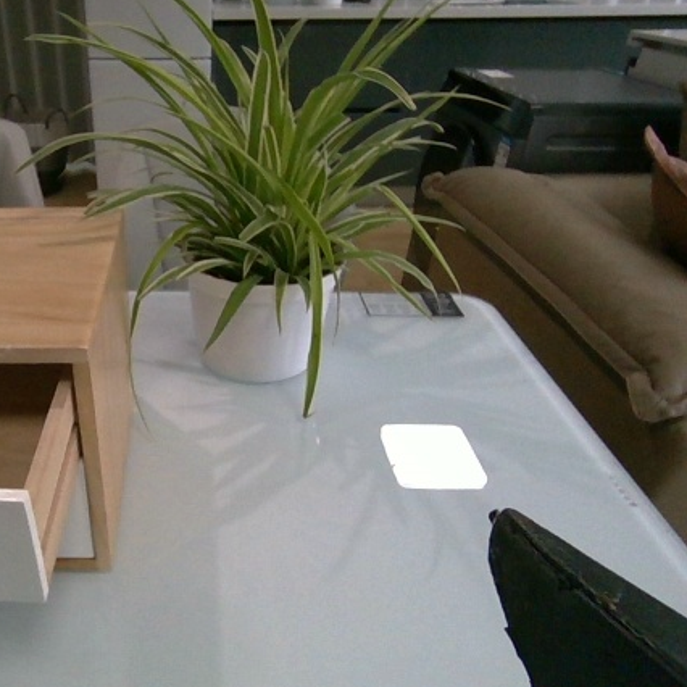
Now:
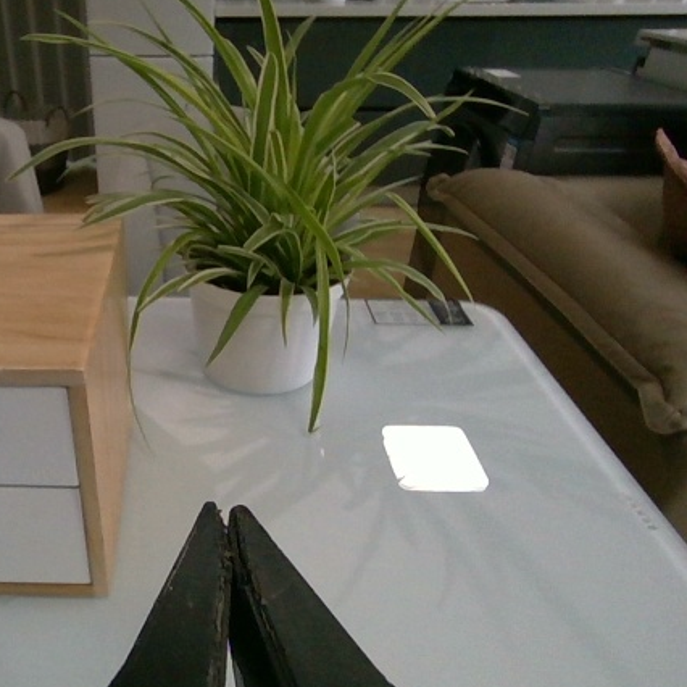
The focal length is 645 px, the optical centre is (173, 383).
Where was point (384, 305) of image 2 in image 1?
[377, 298]
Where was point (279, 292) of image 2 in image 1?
[274, 282]
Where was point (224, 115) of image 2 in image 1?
[221, 112]
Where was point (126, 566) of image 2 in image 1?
[128, 543]
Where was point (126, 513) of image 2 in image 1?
[127, 494]
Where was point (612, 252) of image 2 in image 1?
[601, 247]
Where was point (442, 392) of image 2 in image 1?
[433, 380]
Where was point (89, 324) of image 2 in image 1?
[92, 307]
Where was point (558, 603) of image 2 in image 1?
hidden
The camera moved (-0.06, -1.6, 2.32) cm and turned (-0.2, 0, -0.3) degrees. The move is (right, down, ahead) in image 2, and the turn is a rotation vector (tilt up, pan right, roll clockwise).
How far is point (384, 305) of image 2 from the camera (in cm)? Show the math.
Match in image 1: (377, 298)
Lens distortion: small
Corrected for the turn = (377, 298) rotated by (0.2, 0, 0.3) degrees = (378, 297)
Parallax in y = 297 − 305 = -8 px, too small to triangulate
Depth by eye ≈ 91.1 cm
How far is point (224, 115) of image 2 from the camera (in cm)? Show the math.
Match in image 1: (221, 112)
Lens distortion: small
Corrected for the turn = (221, 112) rotated by (0.2, 0, 0.3) degrees = (222, 110)
Parallax in y = 110 − 115 = -5 px, too small to triangulate
Depth by eye ≈ 61.8 cm
